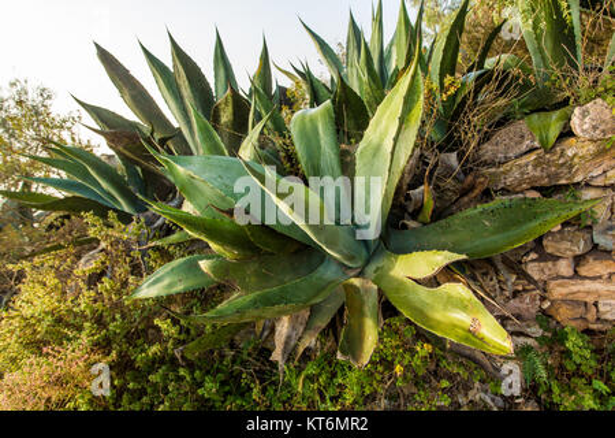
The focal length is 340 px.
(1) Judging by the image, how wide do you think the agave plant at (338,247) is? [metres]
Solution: 1.328 metres
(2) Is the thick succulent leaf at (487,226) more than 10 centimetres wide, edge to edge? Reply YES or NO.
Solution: YES
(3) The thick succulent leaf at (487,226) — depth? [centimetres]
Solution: 104.1 centimetres
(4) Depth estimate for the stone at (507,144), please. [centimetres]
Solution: 141.3 centimetres
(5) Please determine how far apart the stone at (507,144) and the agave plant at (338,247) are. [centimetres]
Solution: 91.1 centimetres
